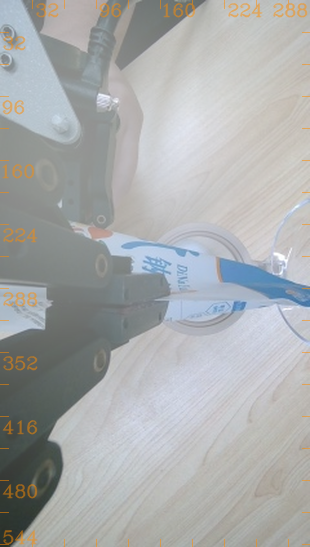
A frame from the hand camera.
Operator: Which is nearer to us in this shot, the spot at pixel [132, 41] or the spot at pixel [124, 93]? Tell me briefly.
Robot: The spot at pixel [124, 93], by the look of it.
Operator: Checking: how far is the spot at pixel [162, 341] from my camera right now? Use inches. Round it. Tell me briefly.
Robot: Looks like 11 inches.
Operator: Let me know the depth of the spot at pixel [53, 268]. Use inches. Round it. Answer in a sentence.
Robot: I'd estimate 2 inches.
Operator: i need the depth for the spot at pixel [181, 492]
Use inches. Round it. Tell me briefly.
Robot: 11 inches or so.
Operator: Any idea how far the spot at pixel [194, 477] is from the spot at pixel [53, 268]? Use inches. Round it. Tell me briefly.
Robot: Approximately 12 inches.
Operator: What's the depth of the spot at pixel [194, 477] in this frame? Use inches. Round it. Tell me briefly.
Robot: Maybe 11 inches.
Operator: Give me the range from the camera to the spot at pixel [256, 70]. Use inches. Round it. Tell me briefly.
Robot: Maybe 12 inches.
